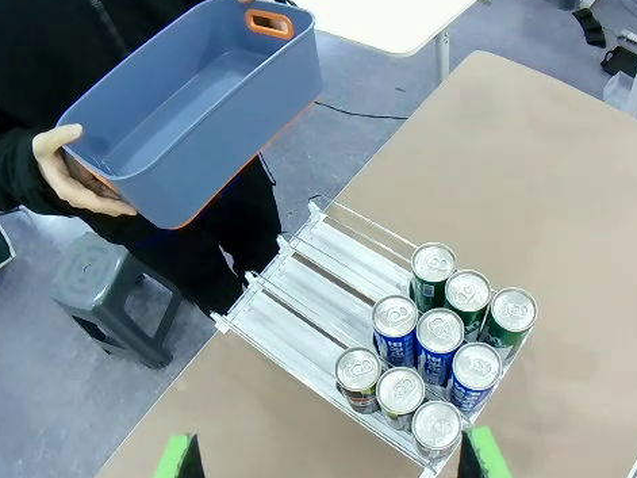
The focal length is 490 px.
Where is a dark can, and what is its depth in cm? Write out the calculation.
Location: (394, 312)
Edges: (373, 330), (414, 331)
Apparent size = √((414 − 373)² + (331 − 330)²) = 41 px
Physical size ≈ 4.4 cm
Depth = focal length × physical size / apparent size = 490 × 4.4 / 41 = 52.6 cm
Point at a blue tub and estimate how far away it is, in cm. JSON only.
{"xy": [202, 95], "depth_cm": 56.5}
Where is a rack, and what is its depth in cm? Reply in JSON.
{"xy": [300, 312], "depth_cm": 69.8}
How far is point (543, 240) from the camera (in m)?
0.689
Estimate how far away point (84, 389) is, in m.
1.694
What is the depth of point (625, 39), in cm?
208.2
